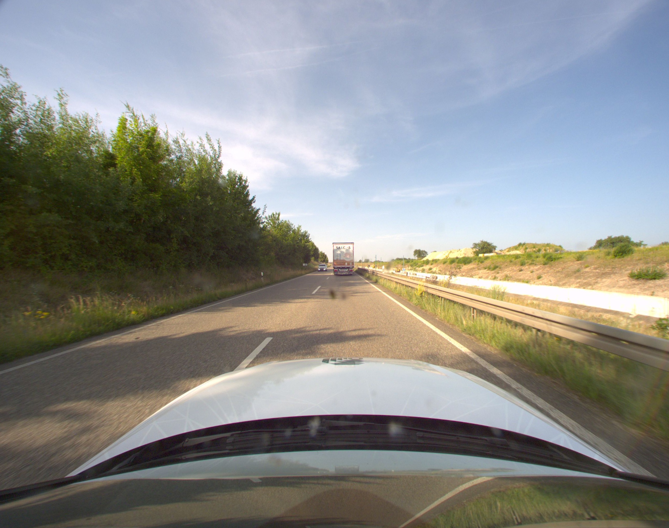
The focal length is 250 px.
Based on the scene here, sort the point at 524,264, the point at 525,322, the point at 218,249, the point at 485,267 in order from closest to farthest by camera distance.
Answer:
1. the point at 525,322
2. the point at 218,249
3. the point at 524,264
4. the point at 485,267

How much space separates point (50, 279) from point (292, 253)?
130 ft

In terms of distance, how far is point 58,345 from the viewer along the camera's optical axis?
194 inches

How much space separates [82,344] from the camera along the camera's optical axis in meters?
5.16

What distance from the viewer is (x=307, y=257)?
226 ft

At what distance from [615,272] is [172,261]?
59.7m

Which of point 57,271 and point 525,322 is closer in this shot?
point 525,322

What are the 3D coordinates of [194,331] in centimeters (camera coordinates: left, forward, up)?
(345, 597, -162)

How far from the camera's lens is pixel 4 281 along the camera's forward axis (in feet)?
24.1

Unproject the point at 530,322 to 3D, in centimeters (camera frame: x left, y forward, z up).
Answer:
(-317, 415, -98)

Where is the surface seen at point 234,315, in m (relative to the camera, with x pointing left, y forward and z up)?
(3.25, 7.76, -1.63)

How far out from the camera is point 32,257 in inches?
322

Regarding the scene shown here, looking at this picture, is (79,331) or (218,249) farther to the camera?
(218,249)

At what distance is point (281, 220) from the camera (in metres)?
47.5

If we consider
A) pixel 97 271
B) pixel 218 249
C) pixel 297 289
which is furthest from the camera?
pixel 218 249

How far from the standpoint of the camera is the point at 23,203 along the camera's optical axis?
8.34 meters

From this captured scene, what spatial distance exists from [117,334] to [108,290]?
5.57 meters

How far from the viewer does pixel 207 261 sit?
1881 centimetres

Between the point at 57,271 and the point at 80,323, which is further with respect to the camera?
the point at 57,271

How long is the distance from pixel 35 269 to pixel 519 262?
81.4 m

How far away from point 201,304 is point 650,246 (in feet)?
216

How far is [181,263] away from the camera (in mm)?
15909

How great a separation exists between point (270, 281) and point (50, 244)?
12577 mm
